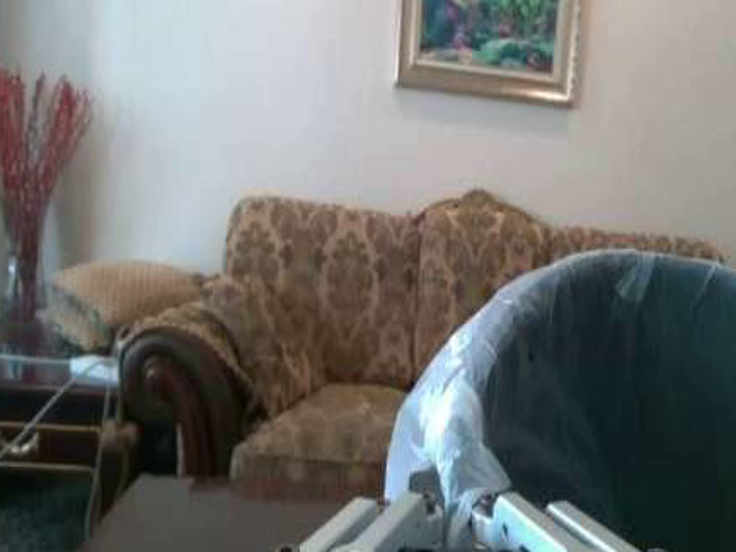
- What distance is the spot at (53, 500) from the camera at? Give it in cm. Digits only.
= 225
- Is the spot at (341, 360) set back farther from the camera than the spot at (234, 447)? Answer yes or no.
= yes
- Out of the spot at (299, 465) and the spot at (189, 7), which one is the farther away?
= spot at (189, 7)
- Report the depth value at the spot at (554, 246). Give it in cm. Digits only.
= 215
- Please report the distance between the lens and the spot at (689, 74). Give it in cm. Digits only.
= 245
